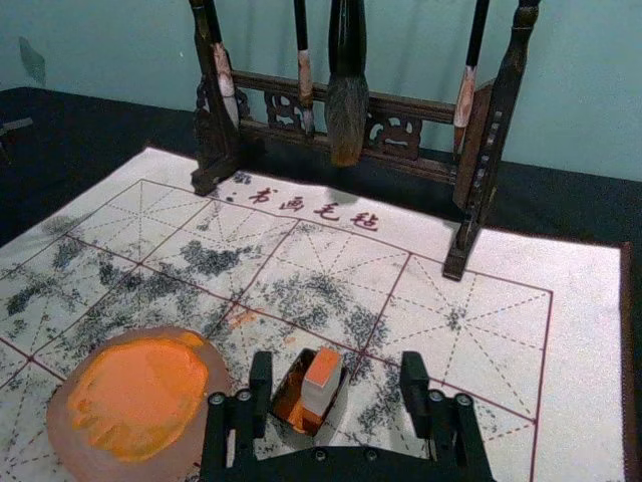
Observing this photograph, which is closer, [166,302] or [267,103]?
[166,302]

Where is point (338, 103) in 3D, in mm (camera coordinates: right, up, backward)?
(14, 94, -271)

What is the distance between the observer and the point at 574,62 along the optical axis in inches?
12.68

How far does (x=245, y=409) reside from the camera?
5.30 inches

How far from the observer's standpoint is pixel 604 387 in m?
0.221

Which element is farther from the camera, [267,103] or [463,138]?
[267,103]

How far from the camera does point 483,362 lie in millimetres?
238

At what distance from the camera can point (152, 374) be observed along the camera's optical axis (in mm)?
230

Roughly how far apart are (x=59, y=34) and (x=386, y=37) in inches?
19.59

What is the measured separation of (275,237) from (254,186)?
0.279 ft

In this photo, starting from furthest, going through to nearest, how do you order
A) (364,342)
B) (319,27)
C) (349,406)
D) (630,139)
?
(319,27) → (630,139) → (364,342) → (349,406)

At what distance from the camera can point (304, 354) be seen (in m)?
0.202

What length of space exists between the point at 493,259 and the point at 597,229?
3.68 inches

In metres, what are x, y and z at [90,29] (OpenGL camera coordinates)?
(-0.314, 0.292, -0.540)

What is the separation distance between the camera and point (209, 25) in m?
0.306

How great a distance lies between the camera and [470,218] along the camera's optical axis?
0.879ft

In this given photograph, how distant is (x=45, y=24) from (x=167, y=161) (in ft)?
1.126

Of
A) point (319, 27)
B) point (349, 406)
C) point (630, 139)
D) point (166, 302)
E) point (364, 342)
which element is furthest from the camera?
point (319, 27)

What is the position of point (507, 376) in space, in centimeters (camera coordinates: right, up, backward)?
(11.1, -7.9, -23.1)

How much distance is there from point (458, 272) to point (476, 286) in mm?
16

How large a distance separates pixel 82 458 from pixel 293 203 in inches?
9.60

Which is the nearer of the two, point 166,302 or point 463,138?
point 463,138

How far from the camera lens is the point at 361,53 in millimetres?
256
